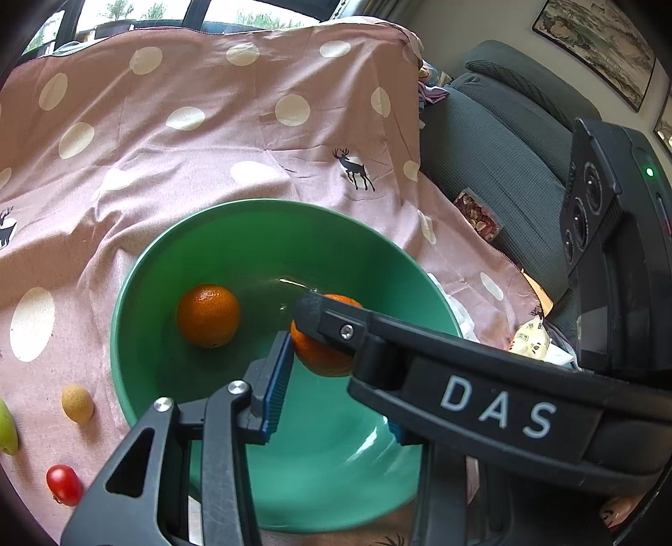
### Report the depth value at the green bowl near 139,294.
A) 106 mm
B) 226 mm
A)

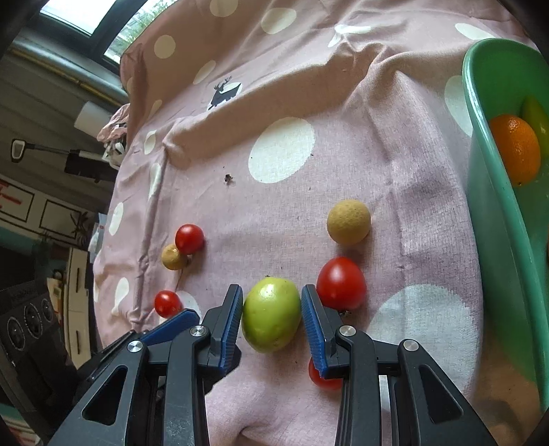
### Report the depth value at the red tomato near 341,283.
A) 103 mm
B) 50 mm
A)

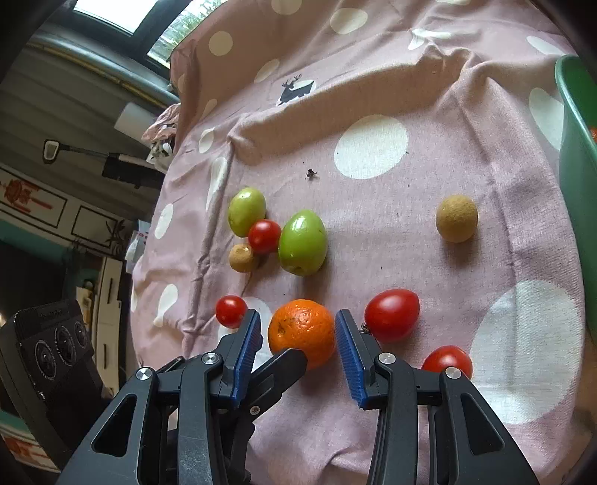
### Report the depth value at the large green fruit near 302,241.
A) 93 mm
B) 58 mm
C) 147 mm
C)

